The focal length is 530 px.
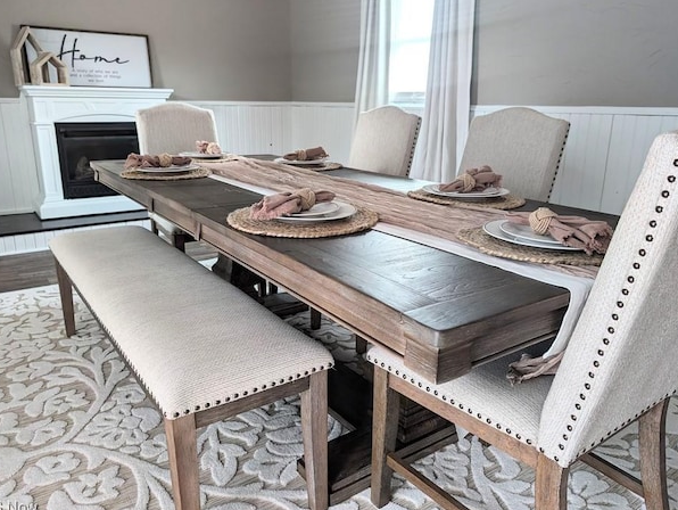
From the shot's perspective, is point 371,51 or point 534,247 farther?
point 371,51

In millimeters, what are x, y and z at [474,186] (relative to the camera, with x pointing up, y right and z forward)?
(223, 441, 1720)

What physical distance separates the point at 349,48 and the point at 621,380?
160 inches

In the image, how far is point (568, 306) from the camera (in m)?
0.94

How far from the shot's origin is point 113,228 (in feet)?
7.53

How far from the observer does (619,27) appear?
2.62 metres

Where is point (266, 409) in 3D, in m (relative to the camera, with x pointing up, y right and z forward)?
(-0.54, -0.26, 1.87)

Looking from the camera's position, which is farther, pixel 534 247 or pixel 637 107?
pixel 637 107

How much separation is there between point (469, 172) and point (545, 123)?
50 cm

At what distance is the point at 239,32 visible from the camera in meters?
4.97

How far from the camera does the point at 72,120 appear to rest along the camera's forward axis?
401 cm

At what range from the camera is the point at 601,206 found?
2855 millimetres

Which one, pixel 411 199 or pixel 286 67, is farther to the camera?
pixel 286 67

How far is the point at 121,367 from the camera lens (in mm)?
2129

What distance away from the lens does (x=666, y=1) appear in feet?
7.98

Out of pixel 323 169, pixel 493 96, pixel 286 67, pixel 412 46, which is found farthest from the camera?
pixel 286 67

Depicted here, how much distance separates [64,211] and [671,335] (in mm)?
4167

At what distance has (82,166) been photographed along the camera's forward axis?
13.8ft

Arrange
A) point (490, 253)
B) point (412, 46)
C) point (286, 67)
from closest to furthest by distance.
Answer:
point (490, 253), point (412, 46), point (286, 67)

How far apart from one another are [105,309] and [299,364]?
646 millimetres

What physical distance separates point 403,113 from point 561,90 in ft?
3.21

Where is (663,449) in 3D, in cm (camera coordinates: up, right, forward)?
(-45, 76, 125)

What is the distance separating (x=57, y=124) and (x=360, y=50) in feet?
7.88
